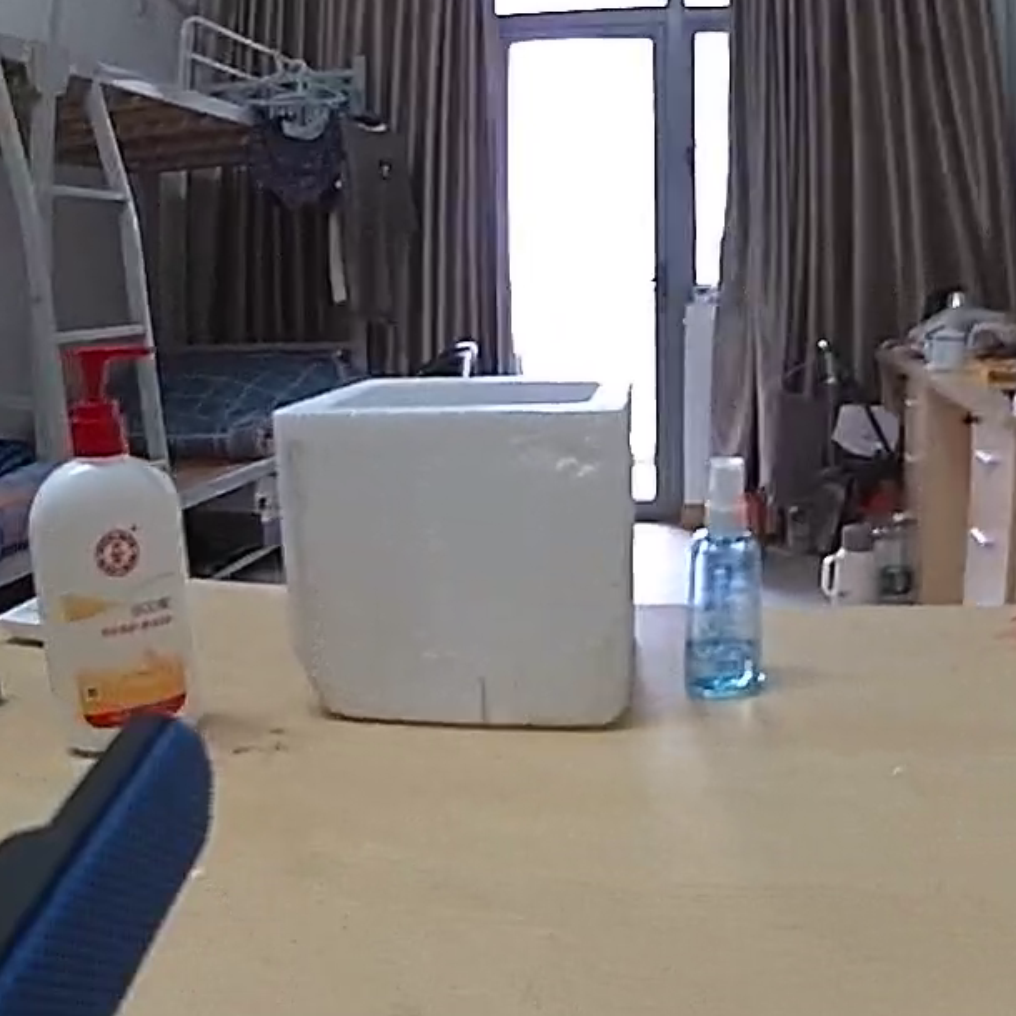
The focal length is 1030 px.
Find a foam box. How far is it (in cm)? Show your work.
Position in the image: (463, 552)
Edge pixels: (282, 552), (632, 552)
Size in the image = 632 - 282 = 350 px
True size ~ 17.3 cm
Depth = focal length * true size / size in the image = 1030 * 17.3 / 350 = 50.9 cm
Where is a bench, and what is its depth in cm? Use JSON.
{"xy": [713, 961], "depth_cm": 30.8}
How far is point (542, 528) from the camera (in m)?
0.478
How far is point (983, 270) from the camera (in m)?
3.589
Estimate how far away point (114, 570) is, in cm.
43.0
